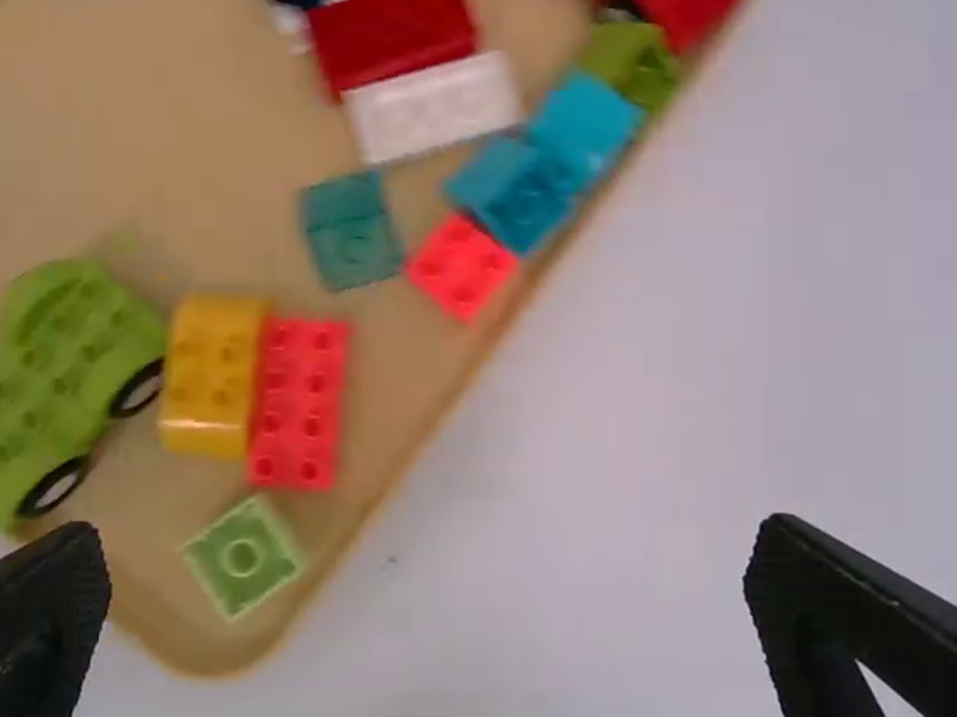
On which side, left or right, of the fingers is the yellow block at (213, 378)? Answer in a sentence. To reach the yellow block at (213, 378), the hand has to go left.
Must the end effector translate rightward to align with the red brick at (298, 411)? no
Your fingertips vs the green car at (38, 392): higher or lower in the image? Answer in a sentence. In the image, the fingertips appear lower than the green car at (38, 392).
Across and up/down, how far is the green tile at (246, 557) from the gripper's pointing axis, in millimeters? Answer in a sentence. To line the gripper up with the green tile at (246, 557) in its own frame, it should move 65 millimeters to the left and 110 millimeters down.
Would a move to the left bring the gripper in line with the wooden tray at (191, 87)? yes
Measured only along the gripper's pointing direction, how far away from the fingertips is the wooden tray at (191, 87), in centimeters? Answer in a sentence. The remaining forward travel before the fingers are even with the wooden tray at (191, 87) is 22.6 centimeters.
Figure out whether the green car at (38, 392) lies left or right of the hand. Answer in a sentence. From the hand's current position, the green car at (38, 392) is to the left.
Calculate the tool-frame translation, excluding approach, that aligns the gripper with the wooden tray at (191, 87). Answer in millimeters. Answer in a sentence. Aligning the claw with the wooden tray at (191, 87) in gripper coordinates takes 101 millimeters to the left and 35 millimeters up.
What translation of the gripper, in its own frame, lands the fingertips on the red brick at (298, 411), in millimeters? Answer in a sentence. The TCP reaches the red brick at (298, 411) after a tool-frame translation of 49 millimeters to the left, 72 millimeters down and 142 millimeters forward.
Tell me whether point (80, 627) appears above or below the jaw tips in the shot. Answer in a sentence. Point (80, 627) appears below the jaw tips in the shot.
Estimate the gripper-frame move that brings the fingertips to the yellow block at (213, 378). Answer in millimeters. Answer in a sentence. The TCP reaches the yellow block at (213, 378) after a tool-frame translation of 79 millimeters to the left, 57 millimeters down and 140 millimeters forward.
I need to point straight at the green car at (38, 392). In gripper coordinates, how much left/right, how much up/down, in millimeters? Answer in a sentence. The alignment correction needed for the green car at (38, 392) in gripper coordinates is 143 millimeters to the left and 60 millimeters down.
